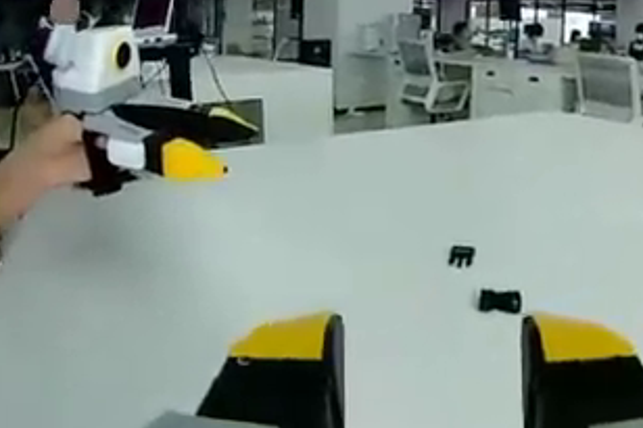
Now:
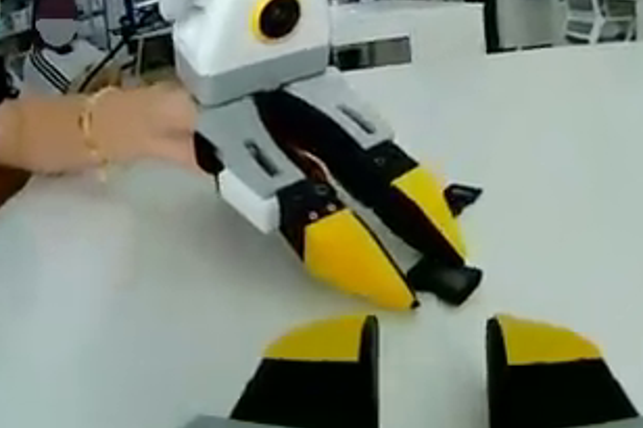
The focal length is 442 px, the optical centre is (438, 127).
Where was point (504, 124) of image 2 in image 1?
[445, 198]
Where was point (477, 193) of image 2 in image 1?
[470, 249]
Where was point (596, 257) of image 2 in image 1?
[562, 277]
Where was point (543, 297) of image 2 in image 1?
[549, 300]
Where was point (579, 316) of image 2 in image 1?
[572, 305]
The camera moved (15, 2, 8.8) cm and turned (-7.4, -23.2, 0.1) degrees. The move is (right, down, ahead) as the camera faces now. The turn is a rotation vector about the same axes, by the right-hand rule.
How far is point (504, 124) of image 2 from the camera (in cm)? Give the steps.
Match in image 1: (445, 198)
Lens distortion: small
Without the rotation = (445, 198) rotated by (7.4, 23.2, -0.1) degrees = (635, 143)
Disparity in x = 635 − 504 = 131 px
Pixels from centre = 635 − 438 = 197 px
Depth = (focal length × move right − pixels from centre × move ahead) ÷ disparity = (442 × 15 − 197 × 8.8) ÷ 131 = (6630 − 1733.6) ÷ 131 = 4896.4 ÷ 131 = 37.4 cm
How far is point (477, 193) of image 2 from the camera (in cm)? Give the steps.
Match in image 1: (470, 249)
Lens distortion: small
Without the rotation = (470, 249) rotated by (7.4, 23.2, -0.1) degrees = (663, 199)
Disparity in x = 663 − 477 = 186 px
Pixels from centre = 663 − 438 = 225 px
Depth = (focal length × move right − pixels from centre × move ahead) ÷ disparity = (442 × 15 − 225 × 8.8) ÷ 186 = (6630 − 1980) ÷ 186 = 4650 ÷ 186 = 25.0 cm
